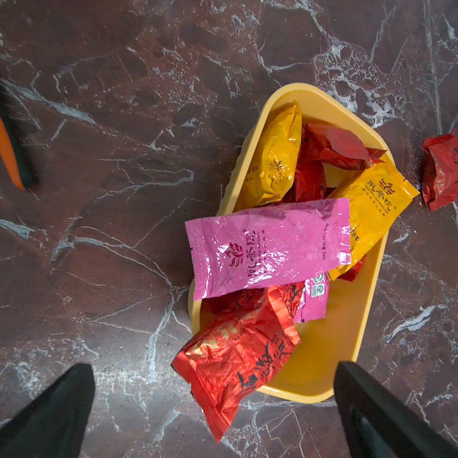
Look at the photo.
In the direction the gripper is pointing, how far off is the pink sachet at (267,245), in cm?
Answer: 9 cm
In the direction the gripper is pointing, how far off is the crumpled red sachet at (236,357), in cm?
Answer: 5 cm
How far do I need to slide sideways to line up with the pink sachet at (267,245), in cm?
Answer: 4 cm right
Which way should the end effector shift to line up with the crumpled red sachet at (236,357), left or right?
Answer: right
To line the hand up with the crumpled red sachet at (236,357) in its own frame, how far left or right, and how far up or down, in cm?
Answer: 1 cm right, then 6 cm down
